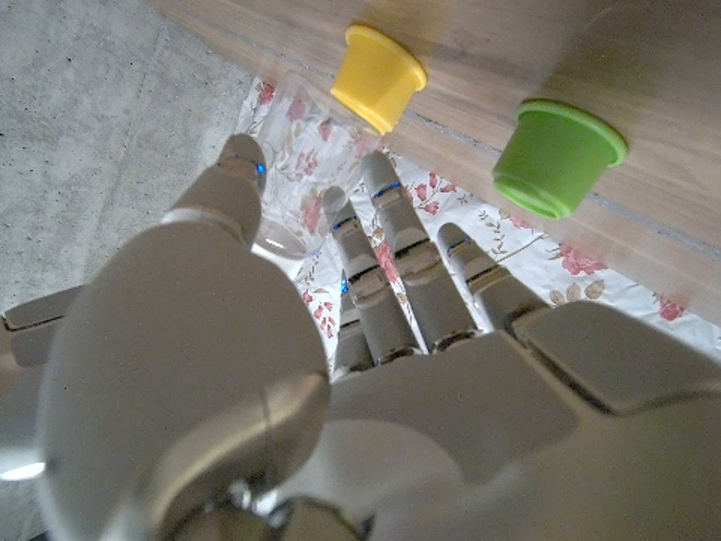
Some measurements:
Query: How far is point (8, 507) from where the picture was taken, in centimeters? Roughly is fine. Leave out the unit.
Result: 85
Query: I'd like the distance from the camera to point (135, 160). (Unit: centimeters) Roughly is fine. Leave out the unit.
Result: 69
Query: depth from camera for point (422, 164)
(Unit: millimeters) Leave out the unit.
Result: 521
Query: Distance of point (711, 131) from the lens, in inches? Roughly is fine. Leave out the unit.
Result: 4
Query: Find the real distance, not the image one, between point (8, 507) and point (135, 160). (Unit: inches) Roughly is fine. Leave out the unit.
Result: 38
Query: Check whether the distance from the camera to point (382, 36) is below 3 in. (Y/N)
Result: N.
